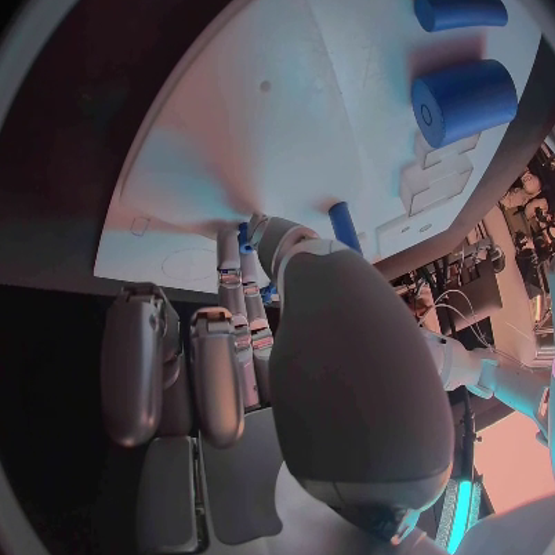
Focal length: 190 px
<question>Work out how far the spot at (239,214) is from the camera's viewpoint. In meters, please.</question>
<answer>0.133 m</answer>
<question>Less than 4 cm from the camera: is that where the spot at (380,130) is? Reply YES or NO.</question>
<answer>NO</answer>
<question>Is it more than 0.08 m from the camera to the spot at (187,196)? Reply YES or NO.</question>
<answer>YES</answer>
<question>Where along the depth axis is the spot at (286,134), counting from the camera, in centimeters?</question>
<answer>8.9 cm</answer>
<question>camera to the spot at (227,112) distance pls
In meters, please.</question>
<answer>0.071 m</answer>
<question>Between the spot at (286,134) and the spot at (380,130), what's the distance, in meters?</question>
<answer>0.060 m</answer>
